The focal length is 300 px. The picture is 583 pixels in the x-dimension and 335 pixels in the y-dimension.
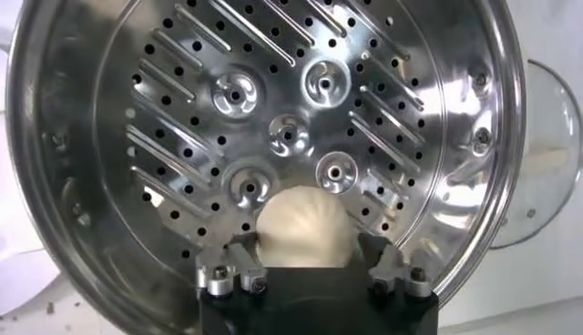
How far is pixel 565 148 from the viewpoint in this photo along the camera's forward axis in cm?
46.9

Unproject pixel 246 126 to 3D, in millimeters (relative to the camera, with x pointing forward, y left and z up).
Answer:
(233, 38, 33)

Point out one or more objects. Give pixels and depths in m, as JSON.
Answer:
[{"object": "steamed baozi", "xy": [301, 228], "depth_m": 0.236}]

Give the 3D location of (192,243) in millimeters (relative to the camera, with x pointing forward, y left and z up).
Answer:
(241, 83, -60)

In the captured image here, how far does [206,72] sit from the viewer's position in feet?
0.725

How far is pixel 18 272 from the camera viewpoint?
33.6 centimetres

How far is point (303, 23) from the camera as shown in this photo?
0.752 feet

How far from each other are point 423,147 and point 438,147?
0.014 m

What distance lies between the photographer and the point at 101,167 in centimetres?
20.0

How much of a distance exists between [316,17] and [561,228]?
0.551 metres

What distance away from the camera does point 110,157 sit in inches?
8.10

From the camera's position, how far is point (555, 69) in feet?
1.470

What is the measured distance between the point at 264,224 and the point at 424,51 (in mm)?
194

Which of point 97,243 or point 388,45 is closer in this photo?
point 97,243

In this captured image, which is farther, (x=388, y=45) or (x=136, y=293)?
(x=388, y=45)

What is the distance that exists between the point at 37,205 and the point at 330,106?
0.645 ft

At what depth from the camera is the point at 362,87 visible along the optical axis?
245 mm
